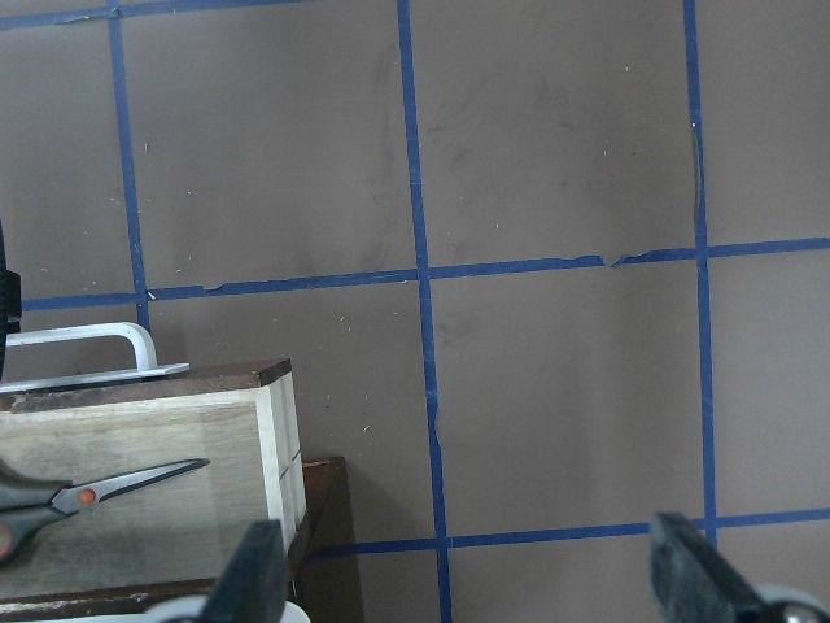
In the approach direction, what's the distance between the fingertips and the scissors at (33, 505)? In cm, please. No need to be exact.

22 cm.

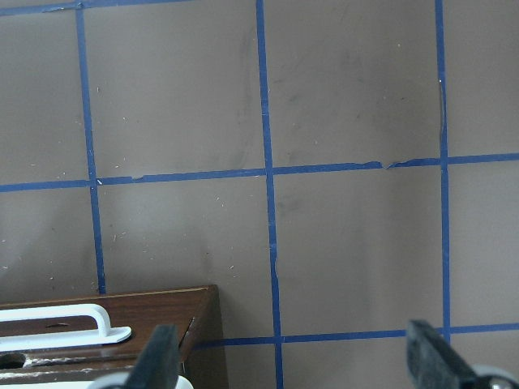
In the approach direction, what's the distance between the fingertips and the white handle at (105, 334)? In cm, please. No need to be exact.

23 cm.

